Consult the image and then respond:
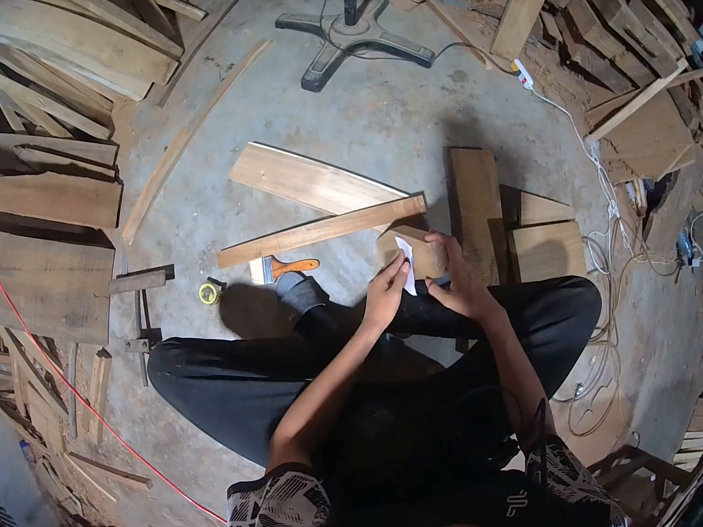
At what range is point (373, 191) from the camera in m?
0.737

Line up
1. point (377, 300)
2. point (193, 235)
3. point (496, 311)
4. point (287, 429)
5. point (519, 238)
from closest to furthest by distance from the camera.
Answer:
point (287, 429) → point (496, 311) → point (377, 300) → point (519, 238) → point (193, 235)

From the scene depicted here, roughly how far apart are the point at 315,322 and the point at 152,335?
52.5cm

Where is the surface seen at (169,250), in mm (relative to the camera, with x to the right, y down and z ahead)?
(-553, -40, 744)

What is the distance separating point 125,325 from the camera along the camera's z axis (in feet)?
2.406

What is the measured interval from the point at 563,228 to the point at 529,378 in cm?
55.2

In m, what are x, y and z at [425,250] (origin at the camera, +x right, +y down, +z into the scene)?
(0.122, -0.022, 0.458)

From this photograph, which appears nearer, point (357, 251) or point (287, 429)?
point (287, 429)

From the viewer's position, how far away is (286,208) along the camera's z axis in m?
0.759

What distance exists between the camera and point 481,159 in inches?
30.15

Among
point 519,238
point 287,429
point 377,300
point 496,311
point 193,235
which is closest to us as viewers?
point 287,429

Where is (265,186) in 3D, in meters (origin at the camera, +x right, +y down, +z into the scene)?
(-0.232, -0.208, 0.732)

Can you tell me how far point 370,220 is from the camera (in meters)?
0.706

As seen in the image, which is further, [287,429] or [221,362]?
[221,362]

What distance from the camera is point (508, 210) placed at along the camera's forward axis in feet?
2.408

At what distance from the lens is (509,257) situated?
71.6cm

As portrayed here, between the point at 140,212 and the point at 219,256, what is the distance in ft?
1.149

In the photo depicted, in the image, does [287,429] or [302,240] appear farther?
[302,240]

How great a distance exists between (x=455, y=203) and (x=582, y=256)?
0.449m

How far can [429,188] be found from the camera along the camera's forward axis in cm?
76.9

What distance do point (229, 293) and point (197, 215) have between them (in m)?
0.256

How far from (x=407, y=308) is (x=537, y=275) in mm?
401

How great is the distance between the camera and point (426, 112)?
79.4cm
